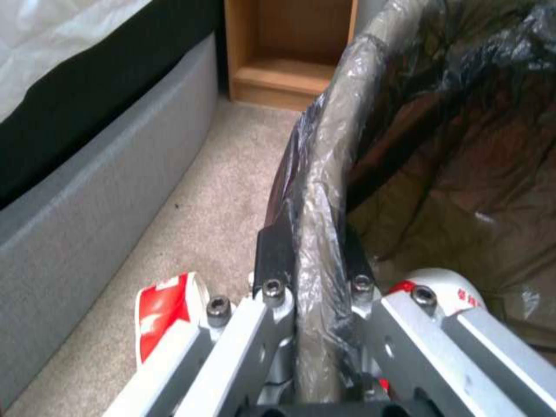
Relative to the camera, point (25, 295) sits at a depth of thirty-five centimetres.
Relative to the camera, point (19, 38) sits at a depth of twenty-nine centimetres.
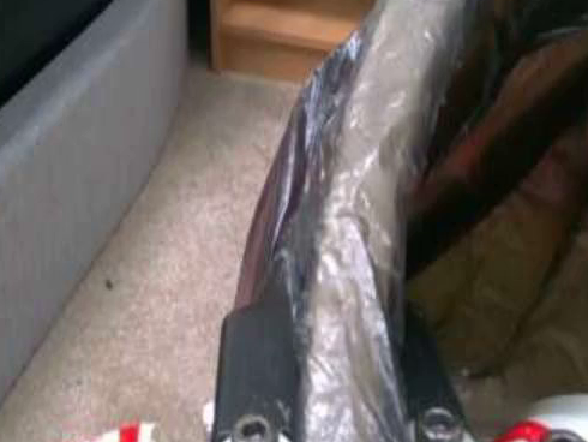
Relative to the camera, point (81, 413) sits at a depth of fifty-one centimetres.
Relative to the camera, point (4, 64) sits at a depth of forty-seven centimetres.
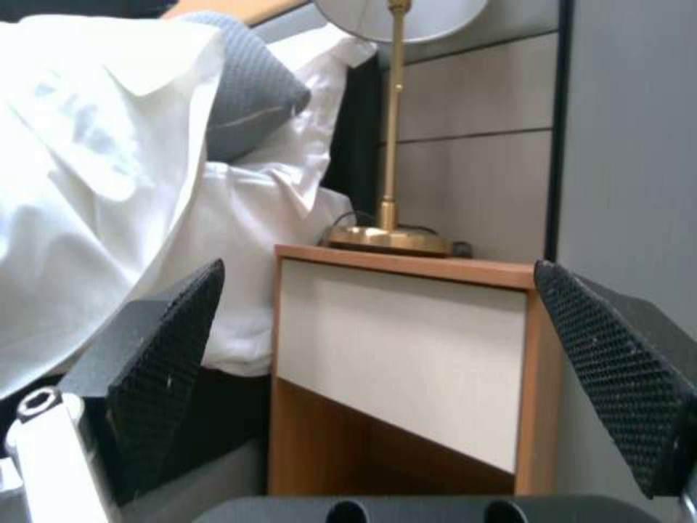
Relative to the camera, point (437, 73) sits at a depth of seventy-three centimetres.
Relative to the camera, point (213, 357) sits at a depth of fifty-two centimetres.
